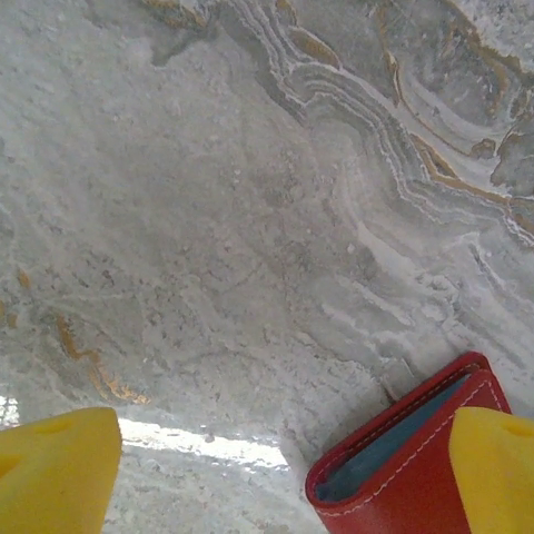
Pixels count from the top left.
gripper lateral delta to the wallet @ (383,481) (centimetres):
2.8 to the right
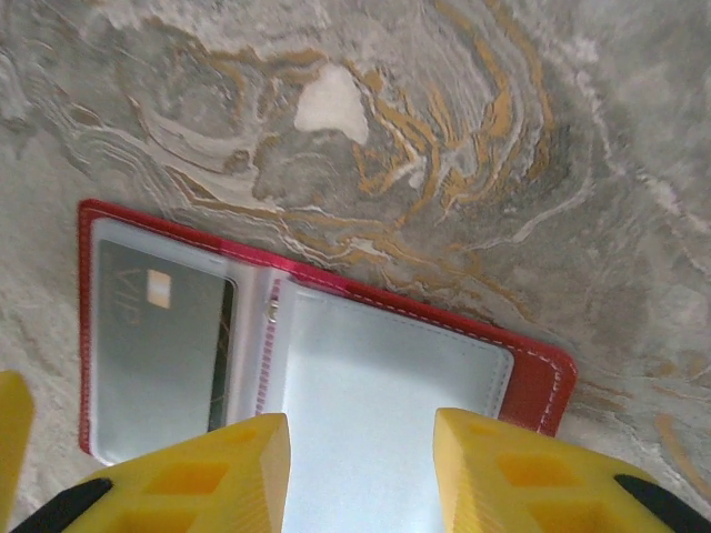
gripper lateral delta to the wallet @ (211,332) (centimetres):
4.5 to the left
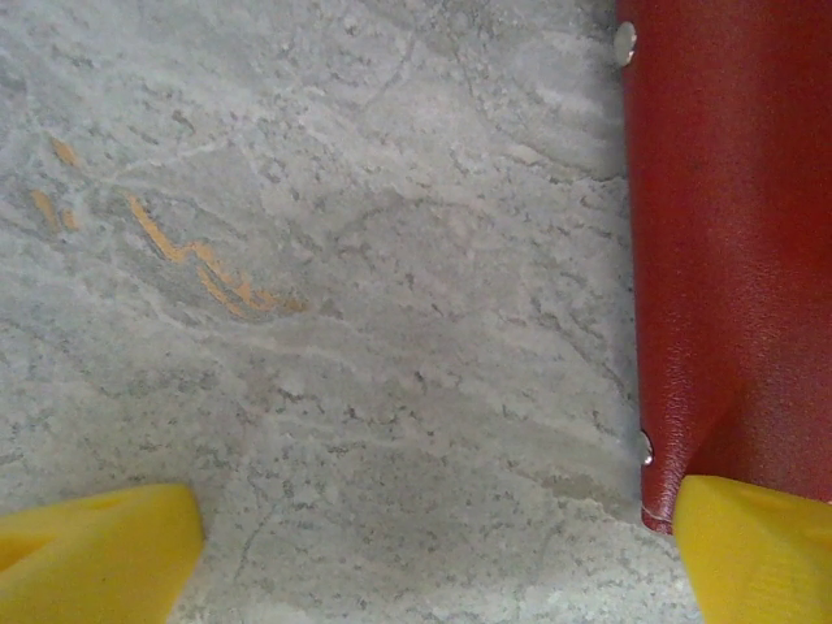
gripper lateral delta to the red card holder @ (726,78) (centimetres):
4.8 to the right
